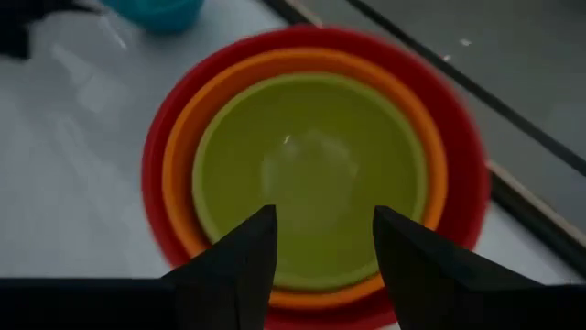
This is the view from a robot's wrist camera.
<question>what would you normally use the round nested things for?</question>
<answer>holding or mixing food</answer>
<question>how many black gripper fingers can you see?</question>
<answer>two</answer>
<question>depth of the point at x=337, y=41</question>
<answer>28.4 cm, roughly.</answer>
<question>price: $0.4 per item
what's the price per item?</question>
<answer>$0.4</answer>
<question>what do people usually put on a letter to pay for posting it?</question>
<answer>a stamp</answer>
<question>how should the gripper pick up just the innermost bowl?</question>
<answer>pinch its rim gently and lift it straight up so the others stay put.</answer>
